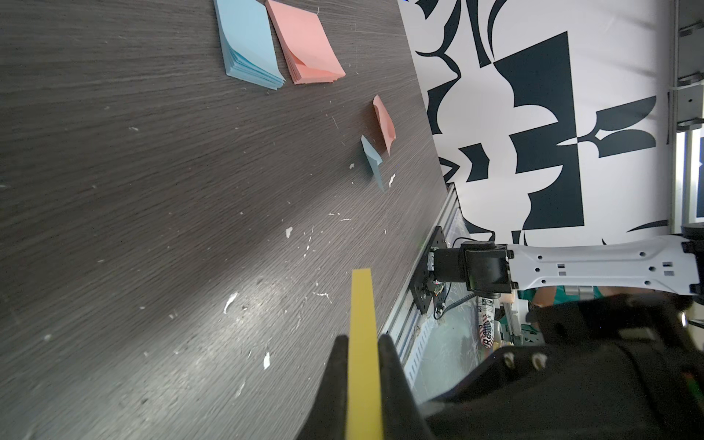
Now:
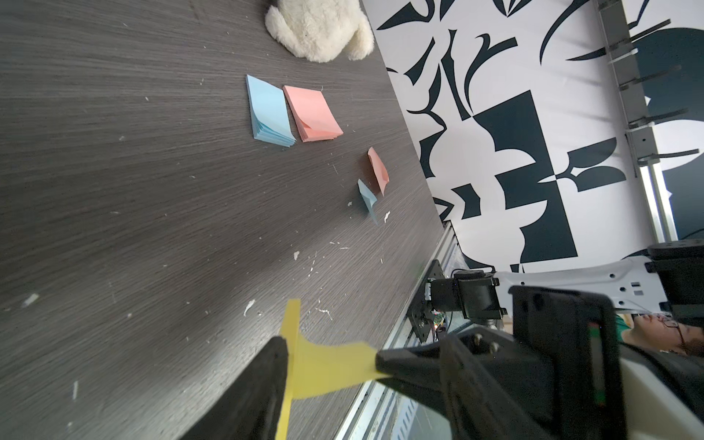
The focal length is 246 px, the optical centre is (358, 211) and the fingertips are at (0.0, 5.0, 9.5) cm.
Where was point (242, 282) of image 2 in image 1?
[219, 272]
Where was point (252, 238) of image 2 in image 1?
[231, 213]
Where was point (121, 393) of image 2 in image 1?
out of view
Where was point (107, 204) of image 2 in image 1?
out of view
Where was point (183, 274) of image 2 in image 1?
[131, 269]
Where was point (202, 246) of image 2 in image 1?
[158, 230]
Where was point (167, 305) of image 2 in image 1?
[110, 314]
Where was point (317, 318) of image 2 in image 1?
[315, 303]
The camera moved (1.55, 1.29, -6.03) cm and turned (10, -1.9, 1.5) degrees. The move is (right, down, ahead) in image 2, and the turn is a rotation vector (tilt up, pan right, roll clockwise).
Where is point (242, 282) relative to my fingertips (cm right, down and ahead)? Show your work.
Match in image 1: (219, 272)
Lens distortion: small
Without the rotation = (219, 272) rotated by (-10, 1.9, -1.5) degrees = (224, 322)
Parallax in y = 322 − 282 = 40 px
Pixels from centre = 322 − 211 = 111 px
Depth = (focal length × move down − pixels from centre × move ahead) / parallax = (246 × 1.29 − 111 × (-6.03)) / 40 = (317.34 − (-669.33)) / 40 = 986.67 / 40 = 24.7 cm
Right of the camera ≈ -11.6 cm
Down from the camera ≈ 6.6 cm
From the fingertips = (right, down, depth) − fingertips = (-11.6, 6.6, 24.7) − (0.0, 5.0, 9.5) = (-11.6, 1.6, 15.2) cm
Between the fingers? no
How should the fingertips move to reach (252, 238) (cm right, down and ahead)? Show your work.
Match in image 1: (231, 213)
Lens distortion: small, but non-square pixels can throw off triangulation
Depth by eye ≈ 25.6 cm
Right of the camera ≈ -11.0 cm
Down from the camera ≈ 2.6 cm
From the fingertips = (right, down, depth) − fingertips = (-11.0, 2.6, 25.6) − (0.0, 5.0, 9.5) = (-11.0, -2.4, 16.1) cm
Between the fingers? no
